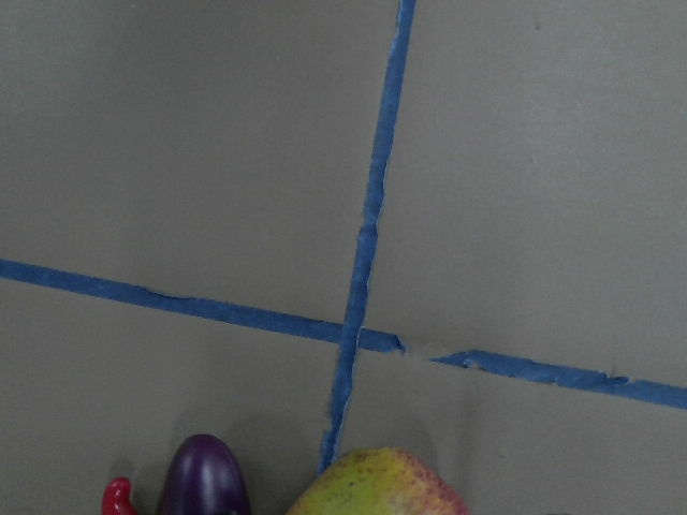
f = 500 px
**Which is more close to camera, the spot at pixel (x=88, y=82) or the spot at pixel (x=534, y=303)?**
The spot at pixel (x=534, y=303)

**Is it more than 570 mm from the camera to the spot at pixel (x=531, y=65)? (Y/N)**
N

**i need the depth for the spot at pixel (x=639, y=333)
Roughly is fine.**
240 mm

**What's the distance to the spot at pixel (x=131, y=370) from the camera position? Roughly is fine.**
254 mm

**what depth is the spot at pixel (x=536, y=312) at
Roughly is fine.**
246 mm

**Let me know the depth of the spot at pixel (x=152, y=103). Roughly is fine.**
281 mm

